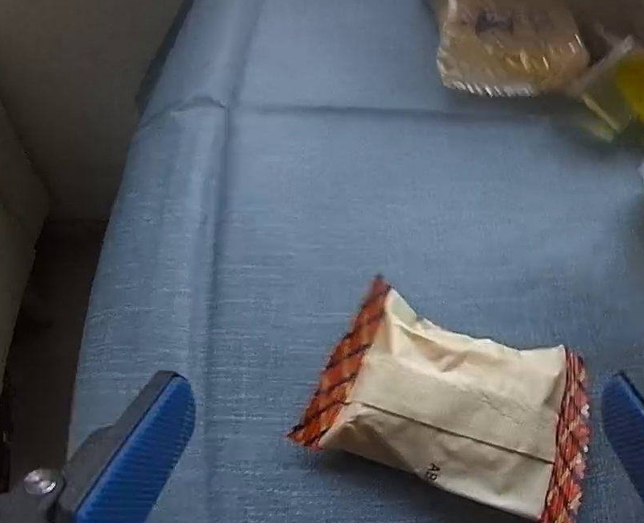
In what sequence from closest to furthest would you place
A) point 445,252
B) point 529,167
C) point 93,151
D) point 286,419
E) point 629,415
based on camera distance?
point 629,415
point 286,419
point 445,252
point 529,167
point 93,151

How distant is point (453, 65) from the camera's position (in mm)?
214

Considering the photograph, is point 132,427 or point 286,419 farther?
point 286,419

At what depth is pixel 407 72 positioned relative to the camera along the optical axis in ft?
0.75

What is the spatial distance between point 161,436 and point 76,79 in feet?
1.96

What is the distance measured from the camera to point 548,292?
168mm

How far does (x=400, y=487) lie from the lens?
137 millimetres

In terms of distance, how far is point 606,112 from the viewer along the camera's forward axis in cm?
20.3

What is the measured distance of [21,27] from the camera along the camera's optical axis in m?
0.47

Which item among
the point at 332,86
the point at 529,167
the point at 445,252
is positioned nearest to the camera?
the point at 445,252

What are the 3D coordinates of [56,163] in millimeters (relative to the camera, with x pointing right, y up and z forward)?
(-424, 143, 692)

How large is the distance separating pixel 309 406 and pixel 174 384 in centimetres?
4.8

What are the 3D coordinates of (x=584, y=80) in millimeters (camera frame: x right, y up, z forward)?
(123, 86, 200)

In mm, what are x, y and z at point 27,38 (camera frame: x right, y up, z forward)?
(-377, 261, 490)

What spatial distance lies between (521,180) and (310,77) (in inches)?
4.30

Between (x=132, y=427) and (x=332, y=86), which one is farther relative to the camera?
(x=332, y=86)

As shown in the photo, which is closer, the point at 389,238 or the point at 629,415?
the point at 629,415

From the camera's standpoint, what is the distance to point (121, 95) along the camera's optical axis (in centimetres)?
57.8

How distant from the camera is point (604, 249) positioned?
0.580 feet

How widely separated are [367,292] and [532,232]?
2.78 inches

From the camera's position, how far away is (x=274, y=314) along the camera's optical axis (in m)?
0.17

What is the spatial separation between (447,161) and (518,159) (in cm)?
3.3

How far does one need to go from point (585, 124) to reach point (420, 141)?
8.9 centimetres
